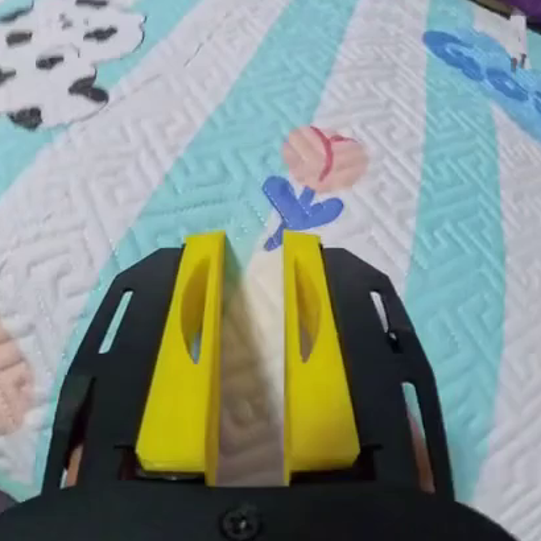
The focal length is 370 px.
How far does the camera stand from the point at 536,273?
0.613 feet

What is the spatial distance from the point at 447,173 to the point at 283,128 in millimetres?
104

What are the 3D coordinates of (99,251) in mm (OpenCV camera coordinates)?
(-79, -8, 160)

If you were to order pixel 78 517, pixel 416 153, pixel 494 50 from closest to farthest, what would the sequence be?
pixel 78 517
pixel 416 153
pixel 494 50

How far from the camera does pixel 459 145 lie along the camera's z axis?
0.729 feet

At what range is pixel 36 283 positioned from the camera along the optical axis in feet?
0.490

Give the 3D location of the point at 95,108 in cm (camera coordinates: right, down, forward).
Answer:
(-10.7, -9.8, 19.8)

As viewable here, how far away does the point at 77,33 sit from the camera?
23.4cm

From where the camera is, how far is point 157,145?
0.190m

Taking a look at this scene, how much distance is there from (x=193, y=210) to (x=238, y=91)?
0.094 meters

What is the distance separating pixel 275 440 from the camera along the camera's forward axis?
0.136 metres

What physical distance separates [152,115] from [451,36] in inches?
11.86

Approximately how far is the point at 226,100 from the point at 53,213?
4.76 inches

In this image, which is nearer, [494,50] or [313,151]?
[313,151]

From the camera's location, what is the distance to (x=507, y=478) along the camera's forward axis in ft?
0.453

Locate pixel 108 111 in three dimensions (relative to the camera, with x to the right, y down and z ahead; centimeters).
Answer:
(-9.7, -9.5, 19.8)

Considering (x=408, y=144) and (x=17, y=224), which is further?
(x=408, y=144)

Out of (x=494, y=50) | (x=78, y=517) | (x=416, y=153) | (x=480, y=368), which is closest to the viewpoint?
(x=78, y=517)

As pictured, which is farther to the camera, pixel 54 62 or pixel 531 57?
pixel 531 57

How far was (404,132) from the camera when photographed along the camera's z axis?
218 mm

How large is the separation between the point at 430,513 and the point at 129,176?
185mm

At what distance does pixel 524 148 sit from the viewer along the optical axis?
0.237 m

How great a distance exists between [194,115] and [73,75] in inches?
3.95
